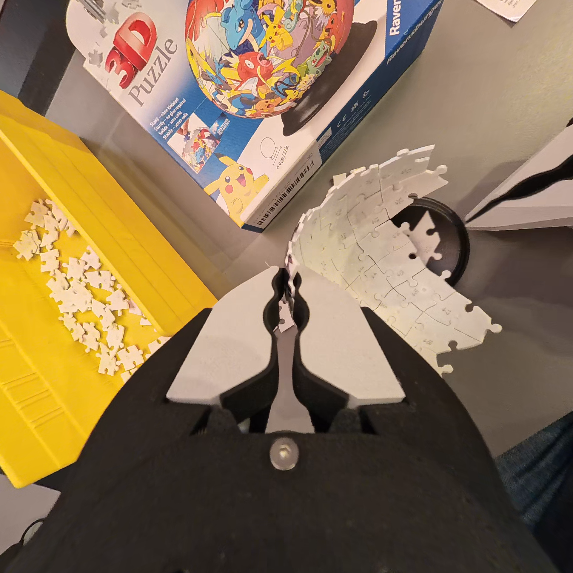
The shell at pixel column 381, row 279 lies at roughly 0.191 meters from the camera.
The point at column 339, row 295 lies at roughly 0.101 meters from the camera.
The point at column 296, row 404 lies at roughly 0.243 meters from the camera.
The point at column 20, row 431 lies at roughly 0.221 meters from the camera.
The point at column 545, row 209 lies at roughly 0.134 meters from the camera.
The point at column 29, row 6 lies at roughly 0.269 meters from the camera.
